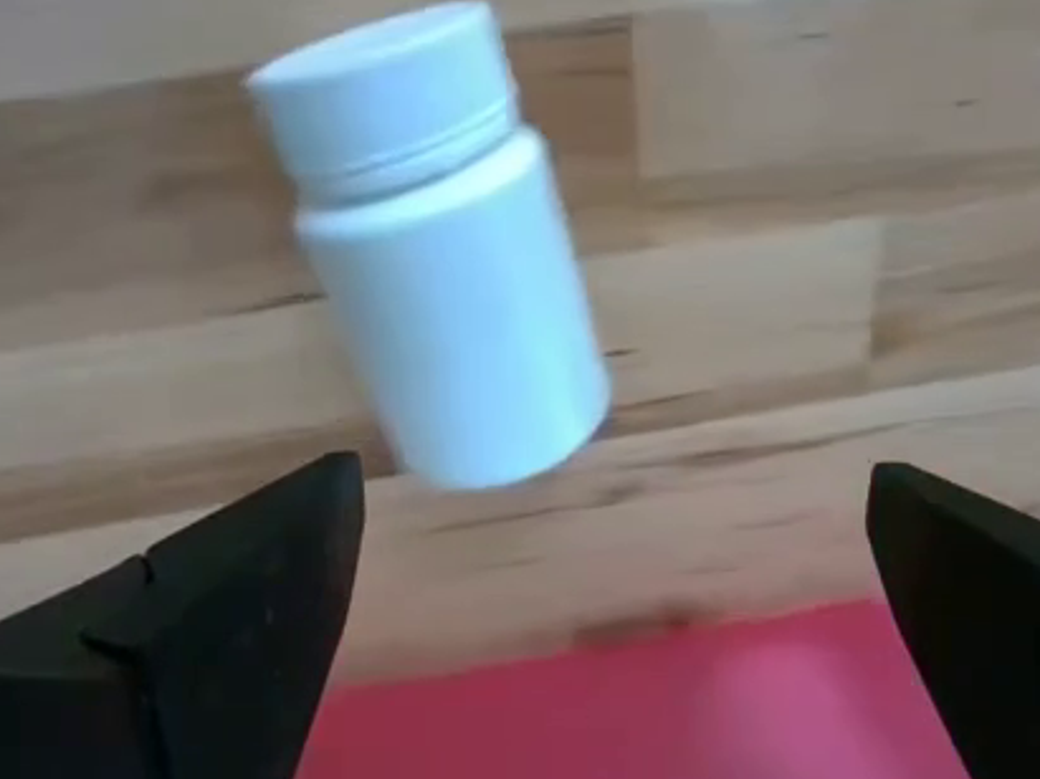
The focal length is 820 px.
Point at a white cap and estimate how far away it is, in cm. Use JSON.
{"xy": [385, 99], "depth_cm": 10.7}
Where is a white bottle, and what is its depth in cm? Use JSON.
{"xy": [431, 228], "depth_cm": 11.4}
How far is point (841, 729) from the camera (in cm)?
18.4
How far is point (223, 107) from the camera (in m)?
0.137
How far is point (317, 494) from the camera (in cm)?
9.2
